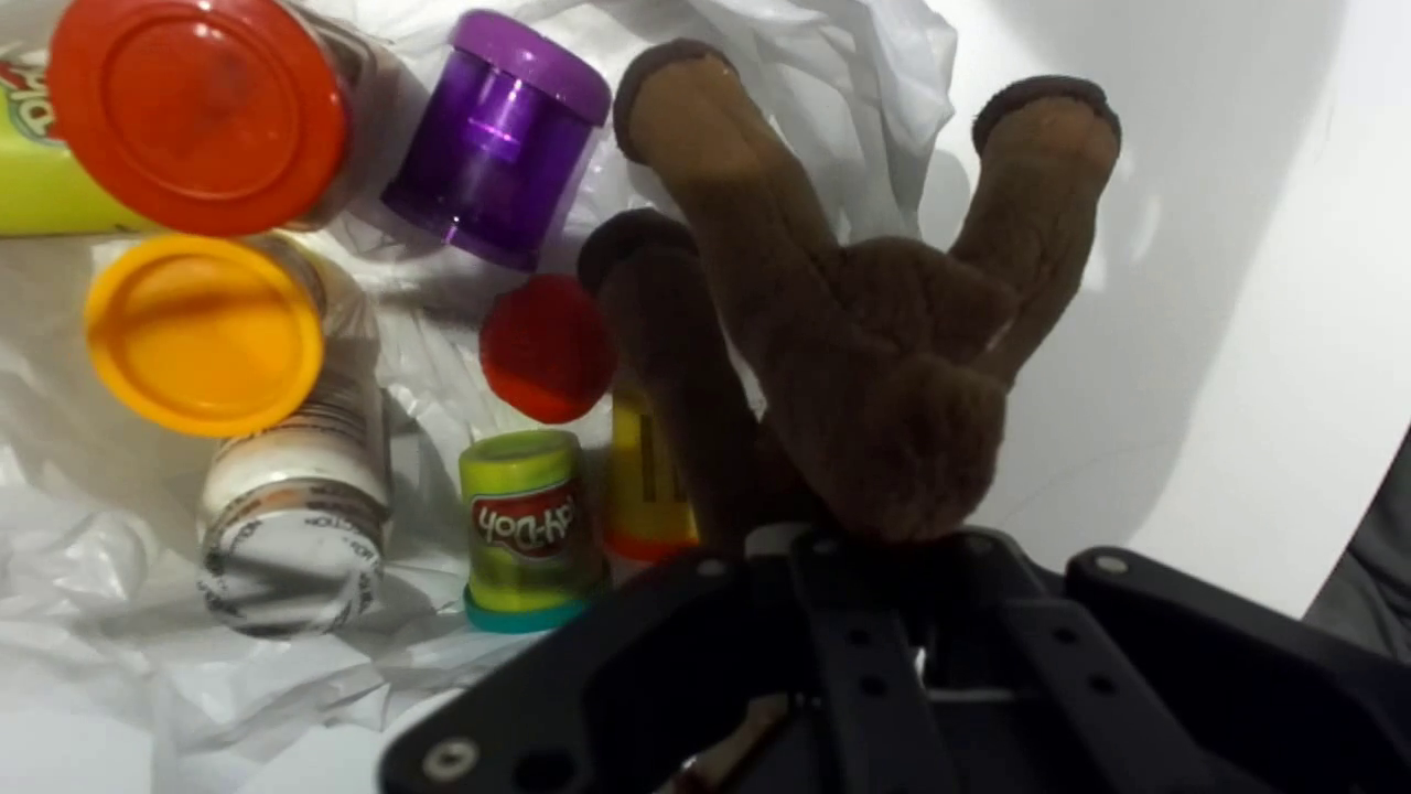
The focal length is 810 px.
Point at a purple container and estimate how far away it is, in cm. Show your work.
Location: (495, 156)
Endpoints: (426, 108), (581, 176)
Span in pixels = √((581 − 426)² + (176 − 108)²) = 169 px
Actual span ≈ 4.6 cm
Distance = focal length × actual span / span in pixels = 810 × 4.6 / 169 = 22.0 cm
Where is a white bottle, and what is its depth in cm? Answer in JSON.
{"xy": [292, 553], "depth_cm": 19.2}
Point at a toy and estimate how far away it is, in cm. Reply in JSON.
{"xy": [795, 287], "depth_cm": 13.1}
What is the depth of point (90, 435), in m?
0.195
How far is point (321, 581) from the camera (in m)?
0.198
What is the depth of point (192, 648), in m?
0.198
